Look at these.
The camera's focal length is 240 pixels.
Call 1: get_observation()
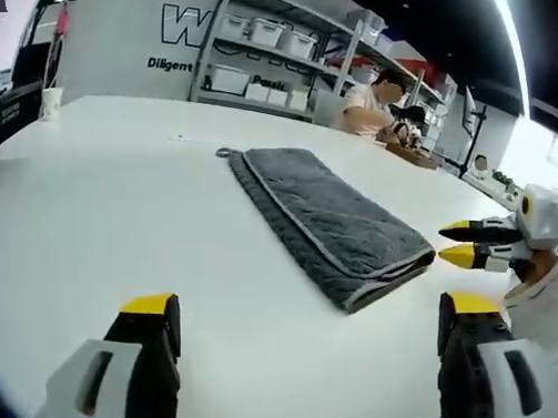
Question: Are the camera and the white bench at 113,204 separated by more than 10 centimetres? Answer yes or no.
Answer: yes

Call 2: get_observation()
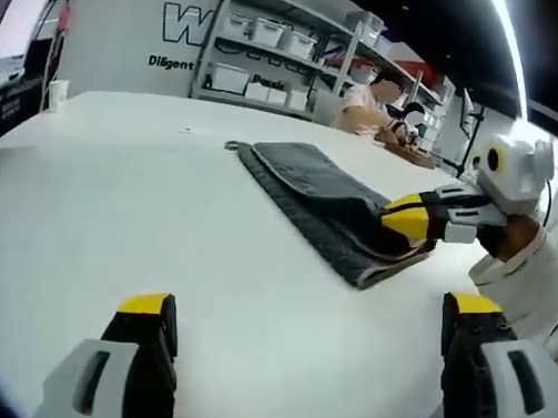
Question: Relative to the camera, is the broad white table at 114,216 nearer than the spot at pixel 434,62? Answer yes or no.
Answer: yes

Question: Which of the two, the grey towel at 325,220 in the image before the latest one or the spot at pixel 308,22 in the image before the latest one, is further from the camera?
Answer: the spot at pixel 308,22 in the image before the latest one

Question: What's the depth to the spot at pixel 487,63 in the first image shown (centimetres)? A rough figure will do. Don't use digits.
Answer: two hundred twenty-three centimetres

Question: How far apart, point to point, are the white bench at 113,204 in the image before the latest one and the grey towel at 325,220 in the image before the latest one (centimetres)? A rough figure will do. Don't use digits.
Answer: twenty-six centimetres

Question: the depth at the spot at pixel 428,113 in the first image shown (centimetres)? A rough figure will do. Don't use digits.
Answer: three hundred fifty centimetres

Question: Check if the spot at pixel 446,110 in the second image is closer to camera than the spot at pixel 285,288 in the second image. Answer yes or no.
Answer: no

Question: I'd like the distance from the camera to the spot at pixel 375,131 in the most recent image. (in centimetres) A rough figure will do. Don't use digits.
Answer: one hundred forty-four centimetres

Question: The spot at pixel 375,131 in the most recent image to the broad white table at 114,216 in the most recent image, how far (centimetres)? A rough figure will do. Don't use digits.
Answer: one hundred fifty-nine centimetres

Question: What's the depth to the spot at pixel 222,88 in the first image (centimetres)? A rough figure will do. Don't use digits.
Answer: two hundred eleven centimetres

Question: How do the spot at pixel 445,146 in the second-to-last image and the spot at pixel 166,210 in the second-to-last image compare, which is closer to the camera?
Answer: the spot at pixel 166,210 in the second-to-last image

